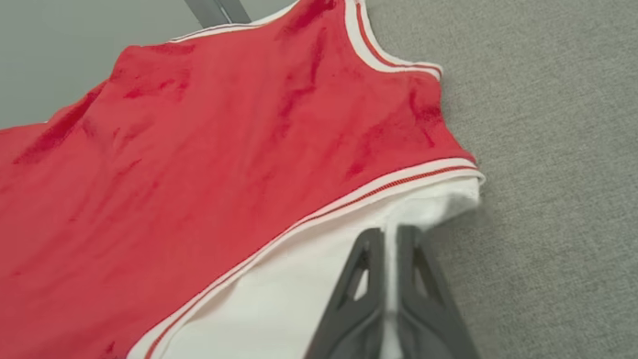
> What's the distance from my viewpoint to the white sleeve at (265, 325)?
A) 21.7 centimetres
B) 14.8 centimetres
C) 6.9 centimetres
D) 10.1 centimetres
B
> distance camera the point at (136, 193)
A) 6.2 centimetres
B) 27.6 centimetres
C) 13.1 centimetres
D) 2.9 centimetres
B
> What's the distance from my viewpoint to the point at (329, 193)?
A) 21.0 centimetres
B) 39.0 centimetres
A
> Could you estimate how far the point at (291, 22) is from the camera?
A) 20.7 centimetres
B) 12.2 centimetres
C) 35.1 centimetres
C
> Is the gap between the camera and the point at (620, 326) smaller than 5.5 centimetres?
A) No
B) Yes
A
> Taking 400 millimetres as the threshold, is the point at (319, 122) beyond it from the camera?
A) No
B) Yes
A
